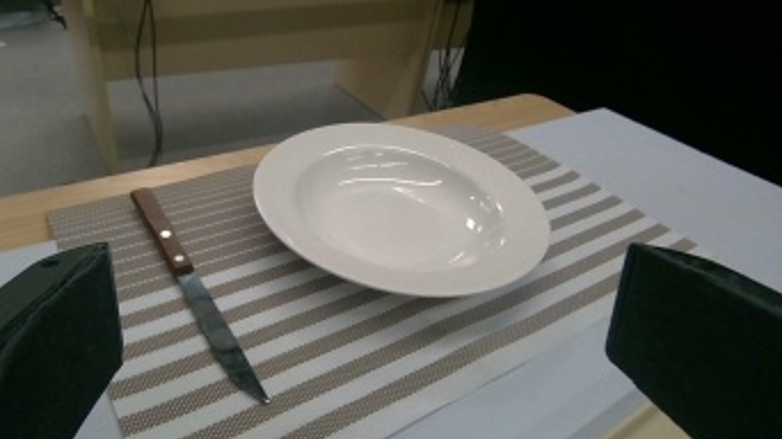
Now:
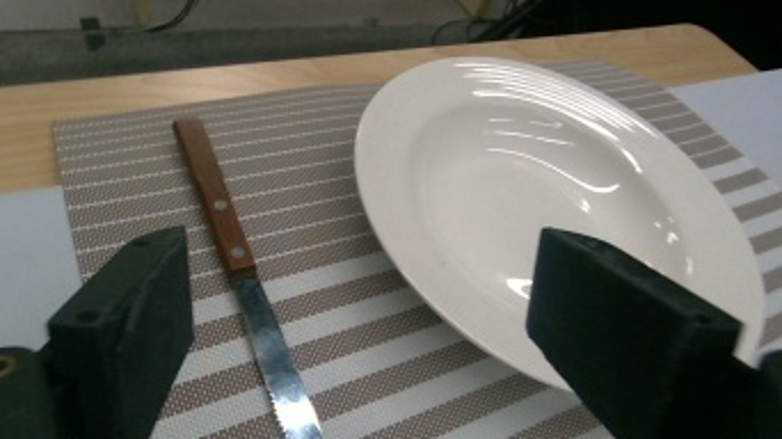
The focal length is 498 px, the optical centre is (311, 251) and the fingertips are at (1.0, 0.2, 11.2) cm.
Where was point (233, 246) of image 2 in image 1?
[176, 255]
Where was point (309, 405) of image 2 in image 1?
[235, 341]
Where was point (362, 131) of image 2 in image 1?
[257, 178]
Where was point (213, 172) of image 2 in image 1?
[161, 217]
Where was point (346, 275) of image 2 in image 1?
[263, 266]
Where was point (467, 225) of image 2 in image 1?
[347, 225]
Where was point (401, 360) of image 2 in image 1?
[305, 309]
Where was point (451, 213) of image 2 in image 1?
[335, 220]
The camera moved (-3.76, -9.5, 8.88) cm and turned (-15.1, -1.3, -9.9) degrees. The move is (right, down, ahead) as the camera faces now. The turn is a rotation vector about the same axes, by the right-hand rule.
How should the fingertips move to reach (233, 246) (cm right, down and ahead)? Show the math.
Same point in image 1: (176, 255)
Lens distortion: small
Corrected for the turn = (176, 255) rotated by (15.1, 1.3, 9.9) degrees = (196, 98)
Shift in y = 98 − 246 = -148 px
Pixels from centre = 98 − 251 = -153 px
Depth = (focal length × move down − pixels from centre × move ahead) ÷ shift = (498 × (-9.5) − (-153) × 8.88) ÷ (-148) = (-4731 − (-1358.64)) ÷ (-148) = -3372.36 ÷ (-148) = 22.8 cm
Right of the camera = (x − centre x) × depth ÷ focal length = (233 − 311) × 22.8 ÷ 498 = -3.6 cm
Down from the camera = (y − centre y) × depth ÷ focal length = (246 − 251) × 22.8 ÷ 498 = -0.2 cm
Offset = (right, down, depth) − fingertips = (-3.6, -0.2, 22.8) − (1.0, 0.2, 11.2) = (-4.6, -0.4, 11.6) cm
Between the fingers? no
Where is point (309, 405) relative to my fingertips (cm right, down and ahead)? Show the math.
Same point in image 1: (235, 341)
Lens distortion: small
Corrected for the turn = (235, 341) rotated by (15.1, 1.3, 9.9) degrees = (244, 196)
Shift in y = 196 − 405 = -209 px
Pixels from centre = 196 − 251 = -55 px
Depth = (focal length × move down − pixels from centre × move ahead) ÷ shift = (498 × (-9.5) − (-55) × 8.88) ÷ (-209) = (-4731 − (-488.4)) ÷ (-209) = -4242.6 ÷ (-209) = 20.3 cm
Right of the camera = (x − centre x) × depth ÷ focal length = (309 − 311) × 20.3 ÷ 498 = -0.1 cm
Down from the camera = (y − centre y) × depth ÷ focal length = (405 − 251) × 20.3 ÷ 498 = 6.3 cm
Offset = (right, down, depth) − fingertips = (-0.1, 6.3, 20.3) − (1.0, 0.2, 11.2) = (-1.1, 6.1, 9.1) cm
Between the fingers? no
